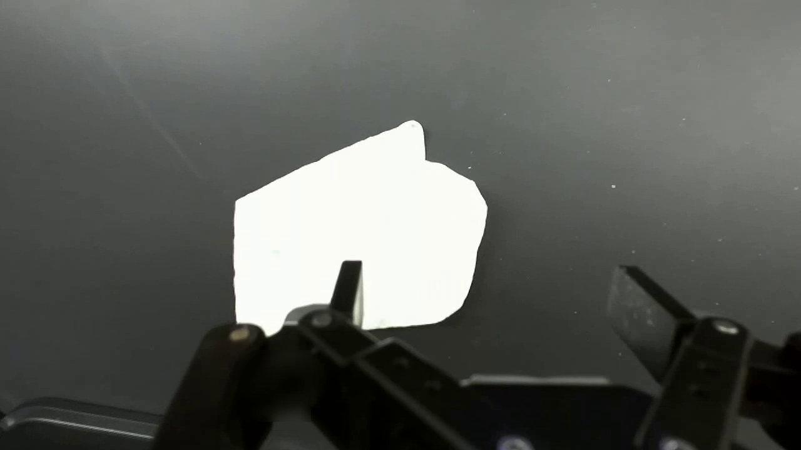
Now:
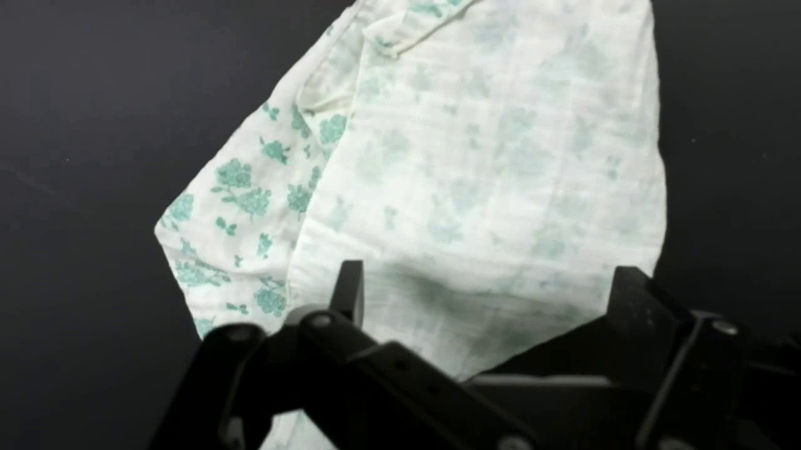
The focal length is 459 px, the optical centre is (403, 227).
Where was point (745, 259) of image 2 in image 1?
[505, 319]
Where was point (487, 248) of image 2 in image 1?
[389, 271]
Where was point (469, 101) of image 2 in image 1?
[406, 205]
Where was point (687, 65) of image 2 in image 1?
[510, 224]
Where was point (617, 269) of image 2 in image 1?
on the gripper
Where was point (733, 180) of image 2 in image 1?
[511, 282]
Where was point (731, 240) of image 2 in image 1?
[502, 308]
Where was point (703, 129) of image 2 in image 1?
[507, 254]
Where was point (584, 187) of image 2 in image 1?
[437, 262]
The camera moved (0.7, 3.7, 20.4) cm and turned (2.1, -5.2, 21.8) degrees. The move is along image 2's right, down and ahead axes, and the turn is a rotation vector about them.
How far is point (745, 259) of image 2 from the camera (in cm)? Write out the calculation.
Match in image 1: (505, 319)
Lens distortion: small
Without the rotation = (505, 319) rotated by (-2.1, 5.2, -21.8) degrees = (581, 285)
Parallax in x = 581 - 745 = -164 px
Pixels from centre = 581 - 403 = 178 px
Depth = (focal length × move right - pixels from centre × move ahead) / parallax = (459 × 0.7 - 178 × 20.4) / (-164) = (321.3 - 3631.2) / (-164) = -3309.9 / (-164) = 20.2 cm
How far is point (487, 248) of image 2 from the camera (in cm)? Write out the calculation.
Match in image 1: (389, 271)
Lens distortion: small
Without the rotation = (389, 271) rotated by (-2.1, 5.2, -21.8) degrees = (450, 282)
Parallax in x = 450 - 487 = -37 px
Pixels from centre = 450 - 403 = 47 px
Depth = (focal length × move right - pixels from centre × move ahead) / parallax = (459 × 0.7 - 47 × 20.4) / (-37) = (321.3 - 958.8) / (-37) = -637.5 / (-37) = 17.2 cm
